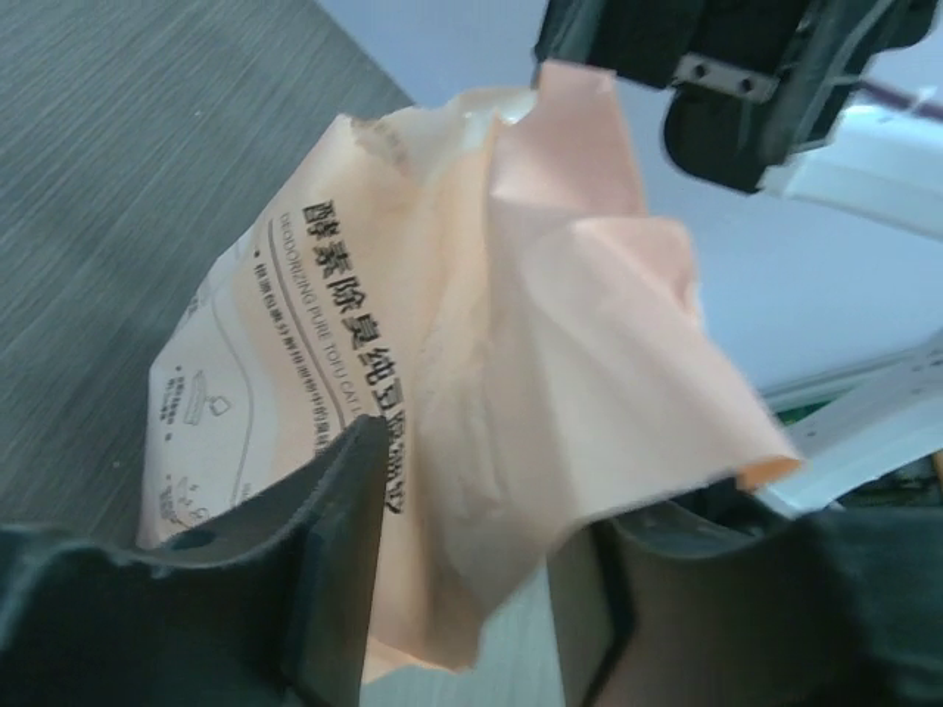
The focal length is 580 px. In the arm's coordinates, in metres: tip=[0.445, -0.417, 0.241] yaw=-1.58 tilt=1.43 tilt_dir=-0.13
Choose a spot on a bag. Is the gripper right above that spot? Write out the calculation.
Bag: pixel (428, 286)
Spot straight below the gripper: (459, 427)
Error right in the image ~ -0.013 m
Error up in the image ~ 0.037 m
Image right, in the arm's axes = (cos(yaw), sin(yaw)) = (cos(-1.58), sin(-1.58)) = (-0.009, -1.000)
Image up, in the arm's axes = (-sin(yaw), cos(yaw)) = (1.000, -0.009)
Move = error right * image right + error up * image up = -0.013 * (-0.009, -1.000) + 0.037 * (1.000, -0.009) = (0.037, 0.013) m
Target = tip + move = (0.445, -0.417) + (0.037, 0.013) = (0.482, -0.404) m
Length of the move = sqrt(0.037**2 + 0.013**2) = 0.039 m
Lined up (within 0.02 m)? 0.039 >= 0.02, so no
